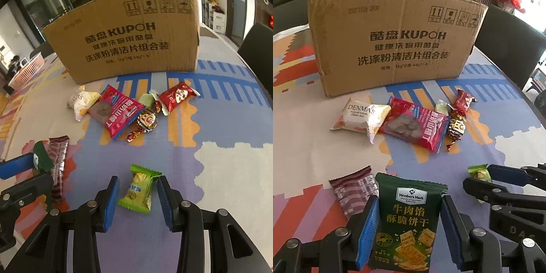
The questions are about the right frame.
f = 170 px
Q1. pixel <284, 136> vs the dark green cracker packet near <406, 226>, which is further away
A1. pixel <284, 136>

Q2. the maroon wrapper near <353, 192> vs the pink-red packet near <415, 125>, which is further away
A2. the pink-red packet

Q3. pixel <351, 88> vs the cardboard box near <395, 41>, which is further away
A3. pixel <351, 88>

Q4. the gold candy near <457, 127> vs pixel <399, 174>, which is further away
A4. the gold candy near <457, 127>

